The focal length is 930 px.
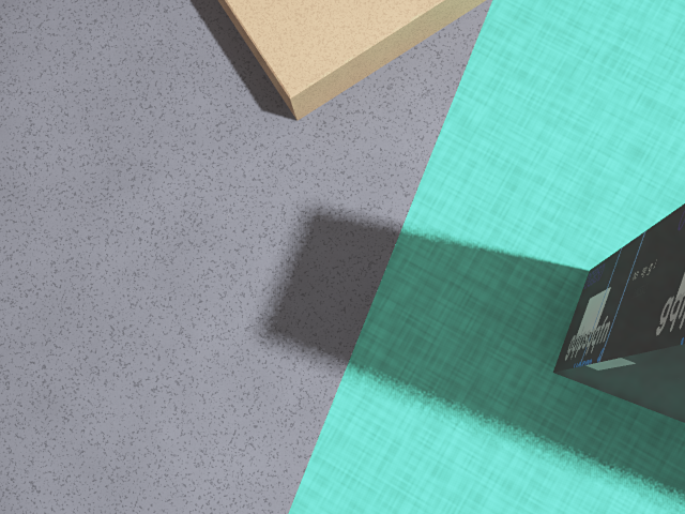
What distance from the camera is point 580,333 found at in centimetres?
39.6

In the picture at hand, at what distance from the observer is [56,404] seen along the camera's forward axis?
0.440 m

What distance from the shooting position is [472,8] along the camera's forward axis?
45.8 cm

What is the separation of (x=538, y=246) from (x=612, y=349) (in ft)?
0.417

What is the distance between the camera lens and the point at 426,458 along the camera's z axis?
1.408 feet

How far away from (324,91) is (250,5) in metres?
0.052

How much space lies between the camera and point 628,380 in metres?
0.353

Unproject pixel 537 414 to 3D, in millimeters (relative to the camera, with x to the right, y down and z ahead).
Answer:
(89, 72, 430)

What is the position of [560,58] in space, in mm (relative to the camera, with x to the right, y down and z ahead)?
(105, -96, 456)

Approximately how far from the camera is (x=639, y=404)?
421 mm

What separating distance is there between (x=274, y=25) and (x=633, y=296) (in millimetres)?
206

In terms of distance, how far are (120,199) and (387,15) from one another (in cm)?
15.6

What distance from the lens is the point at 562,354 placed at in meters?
0.423

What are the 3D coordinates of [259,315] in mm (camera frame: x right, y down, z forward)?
(-39, 28, 442)

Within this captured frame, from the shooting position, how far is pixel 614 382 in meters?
0.377

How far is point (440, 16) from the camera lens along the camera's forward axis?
17.40 inches

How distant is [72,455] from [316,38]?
226mm
